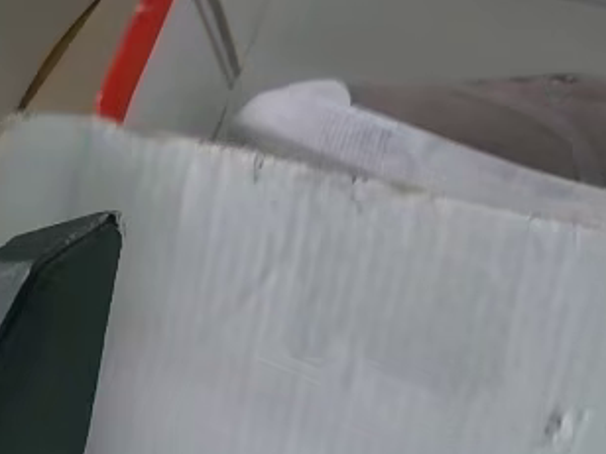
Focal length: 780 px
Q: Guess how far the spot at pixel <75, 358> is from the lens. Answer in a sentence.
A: It's about 8.6 cm away.
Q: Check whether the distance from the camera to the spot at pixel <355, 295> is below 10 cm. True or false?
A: False
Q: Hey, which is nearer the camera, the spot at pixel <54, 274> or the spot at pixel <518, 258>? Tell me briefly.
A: The spot at pixel <54, 274>, I think.
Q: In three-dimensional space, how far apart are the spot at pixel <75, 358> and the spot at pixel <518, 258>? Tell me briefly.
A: 8.9 cm or so.
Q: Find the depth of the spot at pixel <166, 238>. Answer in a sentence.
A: The depth is 16.1 cm.
